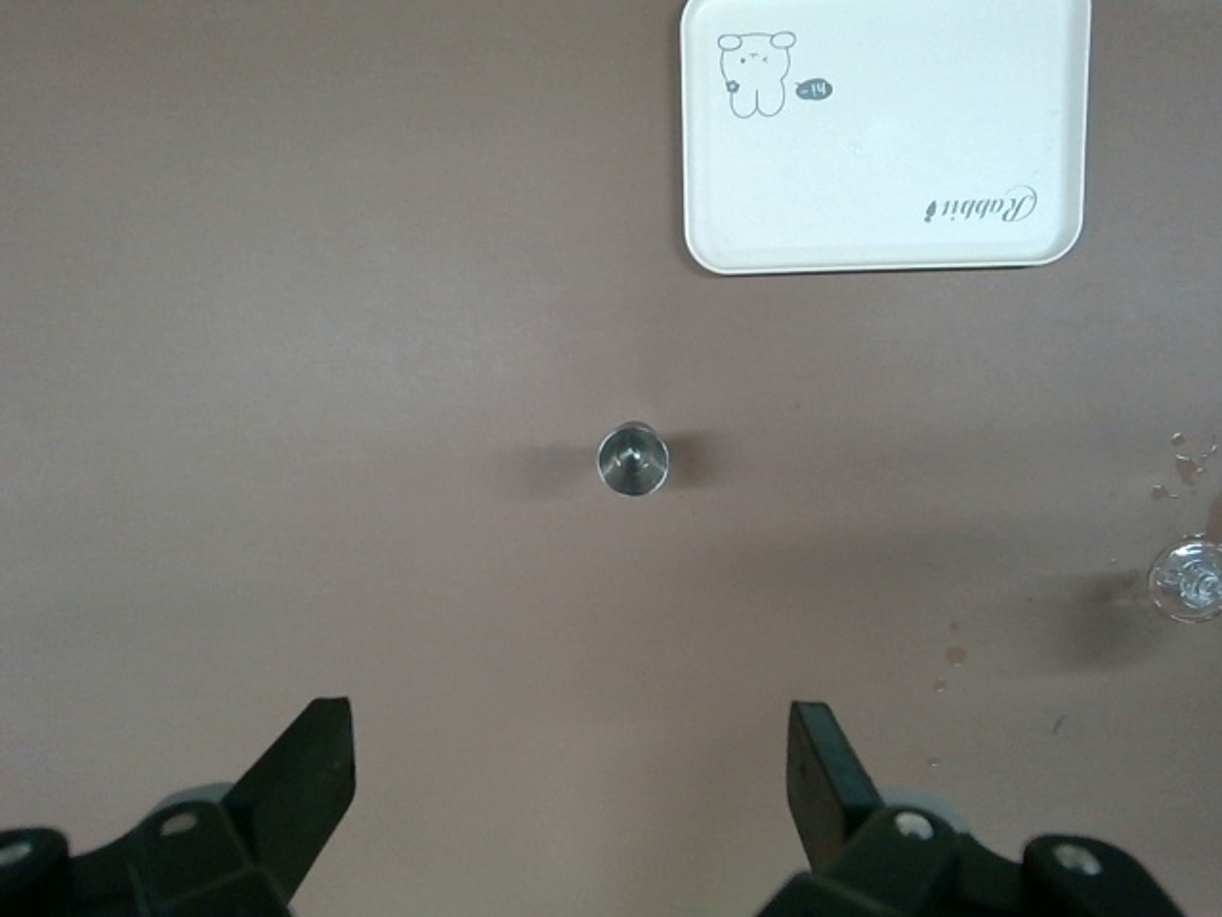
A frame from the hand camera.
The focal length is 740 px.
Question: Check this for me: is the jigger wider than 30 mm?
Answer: Yes

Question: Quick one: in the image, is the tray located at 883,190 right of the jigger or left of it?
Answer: Right

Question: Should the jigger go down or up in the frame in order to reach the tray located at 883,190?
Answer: Up

